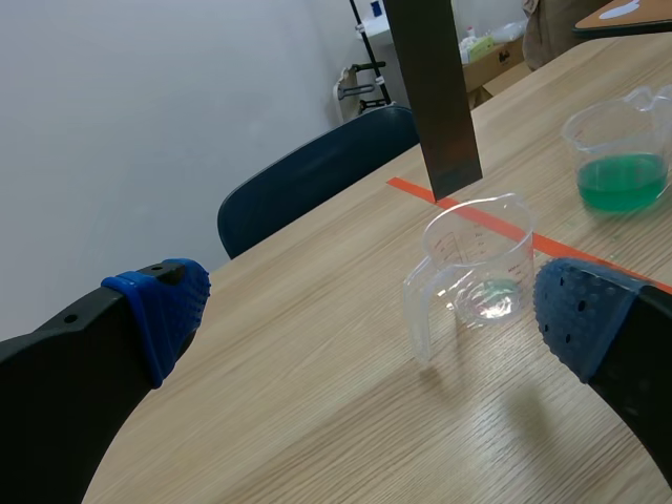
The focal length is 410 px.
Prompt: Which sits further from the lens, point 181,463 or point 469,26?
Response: point 469,26

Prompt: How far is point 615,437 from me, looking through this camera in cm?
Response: 26.1

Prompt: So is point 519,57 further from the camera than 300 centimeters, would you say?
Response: No.

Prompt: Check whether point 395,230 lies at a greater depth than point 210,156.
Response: No.

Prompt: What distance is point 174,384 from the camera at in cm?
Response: 48.8

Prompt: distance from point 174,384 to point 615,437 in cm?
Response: 43.8

